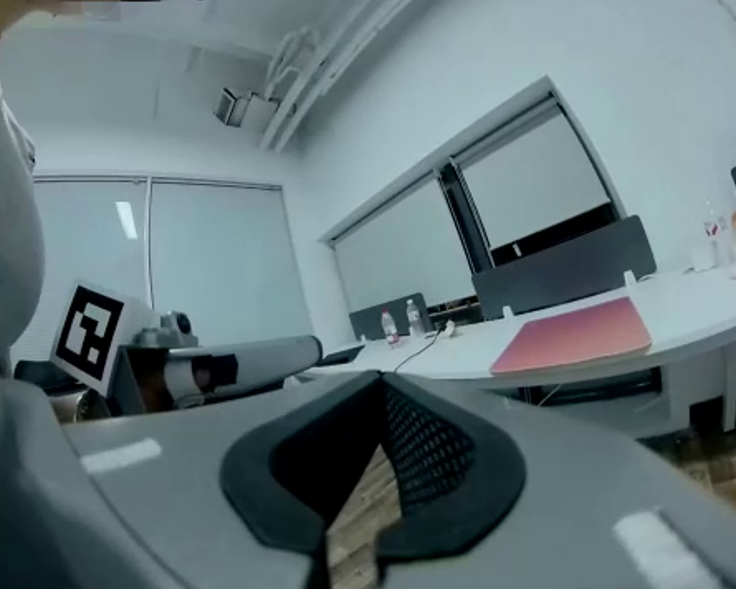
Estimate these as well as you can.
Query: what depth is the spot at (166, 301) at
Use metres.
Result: 1.5 m.
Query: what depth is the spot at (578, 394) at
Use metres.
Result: 1.2 m.
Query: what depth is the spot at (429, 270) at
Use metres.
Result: 1.6 m.
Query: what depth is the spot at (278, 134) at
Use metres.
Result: 2.1 m.
